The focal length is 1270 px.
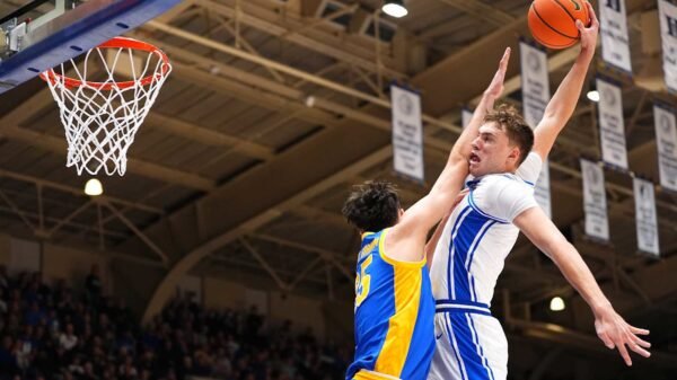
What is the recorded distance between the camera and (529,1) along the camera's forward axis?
2120 cm

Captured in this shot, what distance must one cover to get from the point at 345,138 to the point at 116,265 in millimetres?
7628

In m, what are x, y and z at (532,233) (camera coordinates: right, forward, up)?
(0.83, 5.43, -0.19)

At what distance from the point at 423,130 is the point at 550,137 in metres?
16.9

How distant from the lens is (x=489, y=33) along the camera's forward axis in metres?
21.8

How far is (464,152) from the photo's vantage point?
604 centimetres

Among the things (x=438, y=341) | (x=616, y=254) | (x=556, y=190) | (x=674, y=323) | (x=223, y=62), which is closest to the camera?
(x=438, y=341)

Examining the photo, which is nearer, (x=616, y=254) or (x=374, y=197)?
(x=374, y=197)

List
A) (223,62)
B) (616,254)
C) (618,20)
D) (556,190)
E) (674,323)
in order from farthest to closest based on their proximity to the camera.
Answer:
(674,323), (616,254), (556,190), (223,62), (618,20)

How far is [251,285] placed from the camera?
31.0 m

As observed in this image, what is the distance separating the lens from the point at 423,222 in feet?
19.4

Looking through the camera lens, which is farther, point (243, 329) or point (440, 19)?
point (243, 329)

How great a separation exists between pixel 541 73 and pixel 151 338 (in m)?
10.6

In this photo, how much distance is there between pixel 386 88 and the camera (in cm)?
2205

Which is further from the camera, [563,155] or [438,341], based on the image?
[563,155]

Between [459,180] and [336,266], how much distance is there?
24936 millimetres

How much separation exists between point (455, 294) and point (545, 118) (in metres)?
1.16

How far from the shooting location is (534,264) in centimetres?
3241

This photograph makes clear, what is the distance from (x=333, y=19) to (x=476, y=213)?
15.8 metres

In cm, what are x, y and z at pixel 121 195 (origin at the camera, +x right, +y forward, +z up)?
(-448, 2616, -12)

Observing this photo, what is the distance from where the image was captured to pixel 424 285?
19.4 ft

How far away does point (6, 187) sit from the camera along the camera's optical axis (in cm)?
2525

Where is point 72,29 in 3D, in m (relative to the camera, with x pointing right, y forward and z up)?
(-1.67, 7.95, 1.00)
